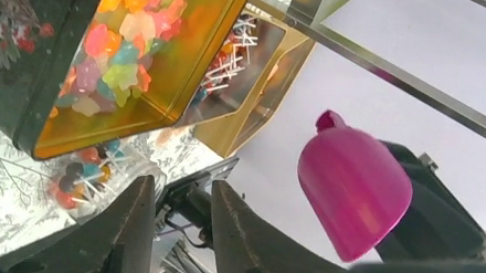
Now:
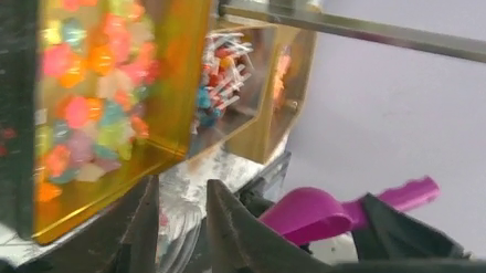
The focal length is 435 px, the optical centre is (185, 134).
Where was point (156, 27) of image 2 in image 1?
out of view
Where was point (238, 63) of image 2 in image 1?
[237, 53]
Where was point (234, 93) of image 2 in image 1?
[224, 80]
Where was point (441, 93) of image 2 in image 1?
hidden
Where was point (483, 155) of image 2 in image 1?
hidden
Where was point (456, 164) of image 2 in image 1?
hidden
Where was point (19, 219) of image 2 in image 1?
[25, 123]
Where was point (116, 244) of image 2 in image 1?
on the gripper
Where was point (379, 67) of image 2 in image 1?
[345, 106]
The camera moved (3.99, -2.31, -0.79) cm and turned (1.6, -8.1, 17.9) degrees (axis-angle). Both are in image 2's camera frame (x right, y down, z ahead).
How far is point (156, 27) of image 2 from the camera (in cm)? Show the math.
Same point in image 1: out of view, so can't triangulate
Depth ≈ 33.9 cm
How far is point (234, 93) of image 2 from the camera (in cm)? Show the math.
Same point in image 1: (224, 80)
Lens distortion: small
Corrected for the turn = (224, 80) rotated by (-1.6, 8.1, -17.9) degrees = (269, 72)
Shift in x = 269 - 234 = 35 px
Pixels from centre = 269 - 185 = 84 px
Depth = (focal length × move right - pixels from centre × move ahead) / shift = (435 × 3.99 - 84 × (-0.79)) / 35 = (1735.65 - (-66.36)) / 35 = 1802.01 / 35 = 51.5 cm
